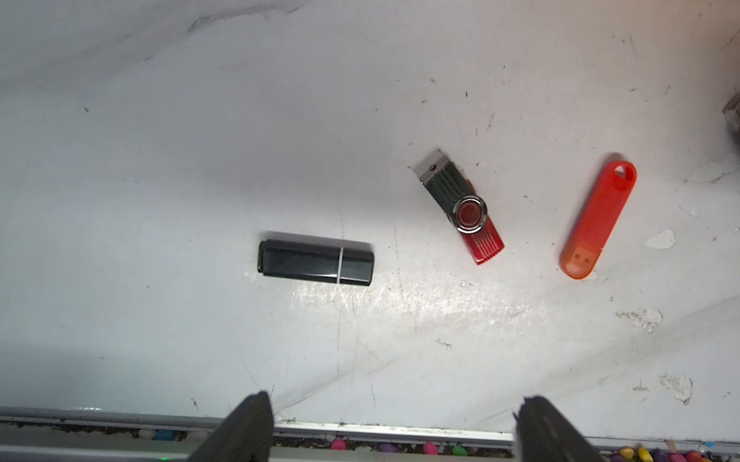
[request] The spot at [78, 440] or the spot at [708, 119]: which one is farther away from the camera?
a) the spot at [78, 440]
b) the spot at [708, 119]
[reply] a
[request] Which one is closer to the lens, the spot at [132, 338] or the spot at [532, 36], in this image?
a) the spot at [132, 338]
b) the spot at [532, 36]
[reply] b
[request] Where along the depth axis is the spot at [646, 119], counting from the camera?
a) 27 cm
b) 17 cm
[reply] b
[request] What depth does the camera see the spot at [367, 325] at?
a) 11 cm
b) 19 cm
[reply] b
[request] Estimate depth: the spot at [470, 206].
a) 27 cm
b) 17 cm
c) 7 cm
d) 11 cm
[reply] b
